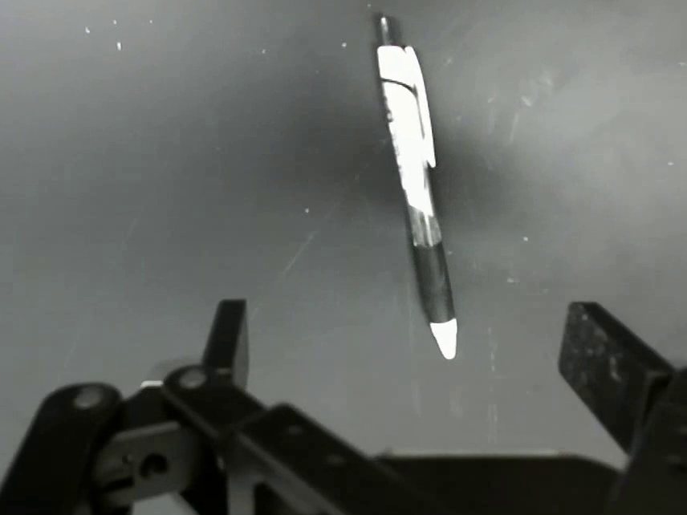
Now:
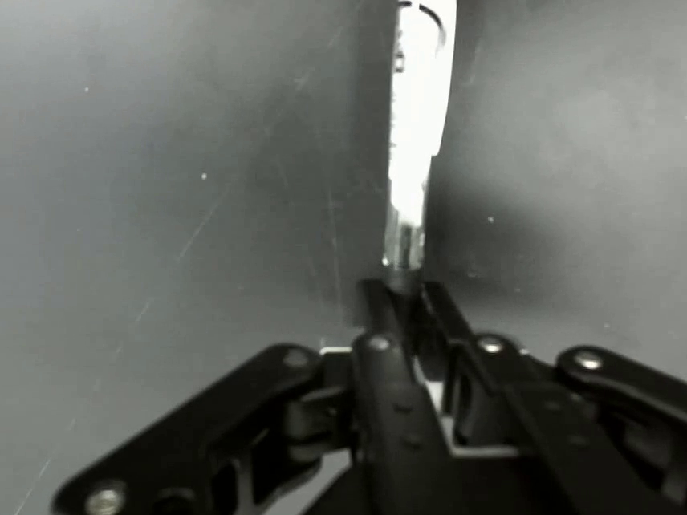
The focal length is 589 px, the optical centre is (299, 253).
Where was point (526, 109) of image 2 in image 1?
[553, 159]
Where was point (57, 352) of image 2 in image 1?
[183, 345]
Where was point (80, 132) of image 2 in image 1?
[214, 180]
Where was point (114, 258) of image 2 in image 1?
[234, 273]
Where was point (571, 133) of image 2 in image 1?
[586, 176]
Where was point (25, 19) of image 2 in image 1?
[176, 98]
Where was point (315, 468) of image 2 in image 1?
on the gripper
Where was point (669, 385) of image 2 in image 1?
on the gripper
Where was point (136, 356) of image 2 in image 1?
hidden
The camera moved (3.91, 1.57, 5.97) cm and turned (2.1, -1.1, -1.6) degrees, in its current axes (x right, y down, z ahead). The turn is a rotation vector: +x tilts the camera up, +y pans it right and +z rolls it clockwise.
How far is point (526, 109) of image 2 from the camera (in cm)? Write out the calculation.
Same point in image 1: (553, 159)
Lens distortion: small
With the camera's turn undone = (553, 159) rotated by (-2.1, 1.1, 1.6) degrees = (567, 188)
Disparity in y = 188 - 109 = 79 px
Pixels from centre = 188 - 253 = -65 px
Depth = (focal length * move down - pixels from centre * move ahead) / disparity = (589 * 1.57 - (-65) * 5.97) / 79 = (924.73 - (-388.05)) / 79 = 1312.78 / 79 = 16.6 cm
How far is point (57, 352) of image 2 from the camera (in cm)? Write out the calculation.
Same point in image 1: (183, 345)
Lens distortion: small
With the camera's turn undone = (183, 345) rotated by (-2.1, 1.1, 1.6) degrees = (191, 364)
Disparity in x = 191 - 57 = 134 px
Pixels from centre = 191 - 299 = -108 px
Depth = (focal length * move right - pixels from centre * move ahead) / disparity = (589 * 3.91 - (-108) * 5.97) / 134 = (2302.99 - (-644.76)) / 134 = 2947.75 / 134 = 22.0 cm
